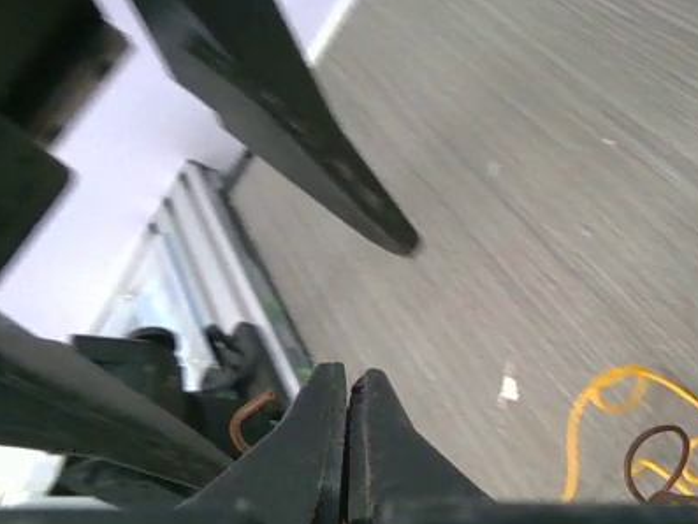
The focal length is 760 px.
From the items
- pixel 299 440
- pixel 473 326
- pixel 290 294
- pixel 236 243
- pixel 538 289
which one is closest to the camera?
pixel 299 440

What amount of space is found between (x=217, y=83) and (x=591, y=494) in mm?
251

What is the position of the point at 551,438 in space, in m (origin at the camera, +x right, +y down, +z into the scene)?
(0.092, 0.080, 0.341)

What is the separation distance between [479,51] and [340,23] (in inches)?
6.30

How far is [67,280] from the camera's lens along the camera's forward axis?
724 millimetres

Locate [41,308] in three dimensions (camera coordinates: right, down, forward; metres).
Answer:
(-0.294, 0.045, 0.731)

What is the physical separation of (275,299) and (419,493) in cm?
46.7

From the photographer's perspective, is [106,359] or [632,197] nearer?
[632,197]

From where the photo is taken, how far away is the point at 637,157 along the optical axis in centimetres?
34.8

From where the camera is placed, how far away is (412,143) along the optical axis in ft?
1.55

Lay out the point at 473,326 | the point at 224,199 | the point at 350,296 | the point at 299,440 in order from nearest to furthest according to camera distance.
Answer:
the point at 299,440 → the point at 473,326 → the point at 350,296 → the point at 224,199

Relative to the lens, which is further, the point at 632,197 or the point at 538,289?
the point at 538,289

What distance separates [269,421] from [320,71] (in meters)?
0.27

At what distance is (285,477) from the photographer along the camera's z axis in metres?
0.09

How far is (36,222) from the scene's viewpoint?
0.586ft

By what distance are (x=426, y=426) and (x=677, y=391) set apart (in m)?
0.14

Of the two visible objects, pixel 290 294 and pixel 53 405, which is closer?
pixel 53 405

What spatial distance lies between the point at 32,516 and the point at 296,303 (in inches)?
19.23

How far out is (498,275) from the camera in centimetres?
39.1

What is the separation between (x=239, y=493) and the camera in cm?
8.2

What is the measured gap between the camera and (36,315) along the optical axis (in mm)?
732

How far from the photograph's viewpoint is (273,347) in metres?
0.52

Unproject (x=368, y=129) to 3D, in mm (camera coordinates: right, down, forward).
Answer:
(13, -88, 511)
